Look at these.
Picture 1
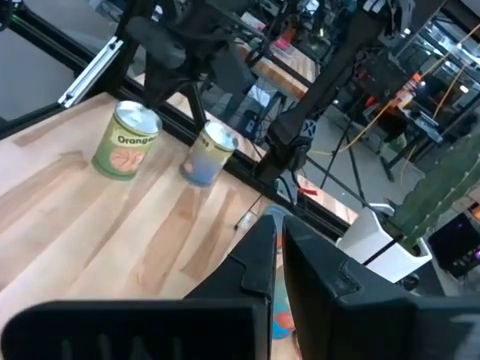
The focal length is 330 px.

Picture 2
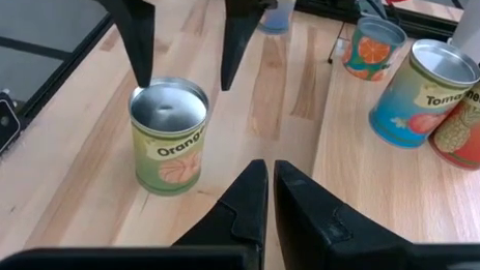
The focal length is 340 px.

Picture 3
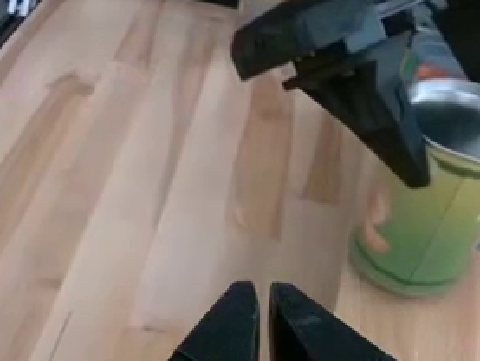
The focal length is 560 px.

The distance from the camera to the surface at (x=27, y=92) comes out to 18.7 inches.
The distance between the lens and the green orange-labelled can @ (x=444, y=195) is 10.9 inches.
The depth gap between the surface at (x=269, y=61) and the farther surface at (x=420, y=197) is 2.2 inches.
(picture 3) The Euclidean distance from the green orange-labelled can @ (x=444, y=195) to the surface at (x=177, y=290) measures 6.8 inches.
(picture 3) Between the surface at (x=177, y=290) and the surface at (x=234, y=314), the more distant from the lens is the surface at (x=177, y=290).
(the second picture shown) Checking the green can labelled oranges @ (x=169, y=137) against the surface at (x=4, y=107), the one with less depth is the green can labelled oranges @ (x=169, y=137).
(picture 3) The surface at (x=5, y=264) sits 13.6 inches from the camera.
